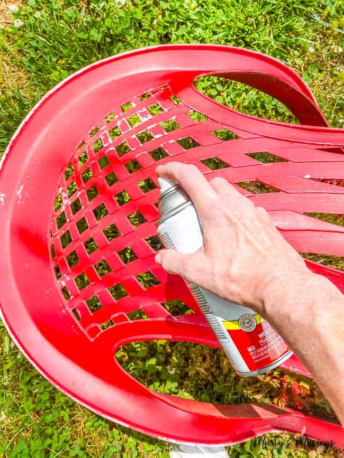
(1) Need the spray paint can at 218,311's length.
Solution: 19.0 cm.
